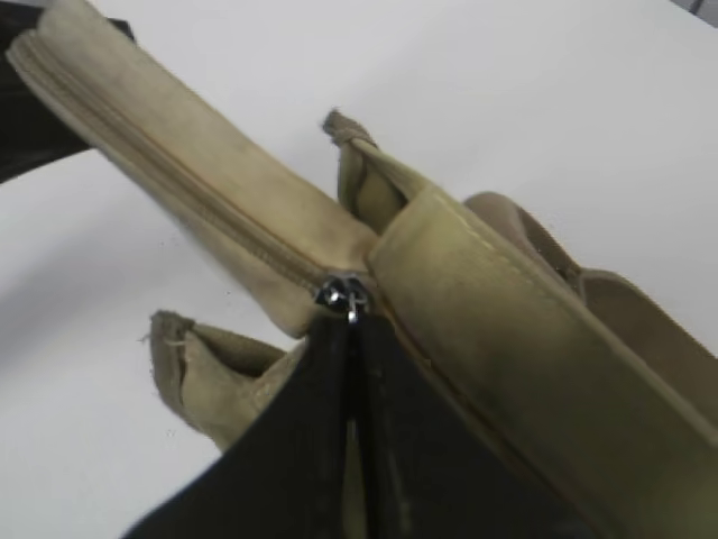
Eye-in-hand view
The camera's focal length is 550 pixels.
**Roughly how far is the point at (x=245, y=126) from the point at (x=381, y=56) in the actual scene?
A) 11 cm
B) 17 cm**
A

**Distance of the point at (x=560, y=17) relative to the point at (x=605, y=165)?
A) 22 cm
B) 40 cm
C) 12 cm**
C

**Give me the depth of the point at (x=590, y=179).
A) 64 cm
B) 34 cm**
B

**Is the point at (x=605, y=165) nearer the camera than the point at (x=245, y=126) is?
A) Yes
B) No**
A

**Is the point at (x=381, y=56) farther from the camera than the point at (x=485, y=255), or is it the other way around?
A) the point at (x=381, y=56)
B) the point at (x=485, y=255)**
A

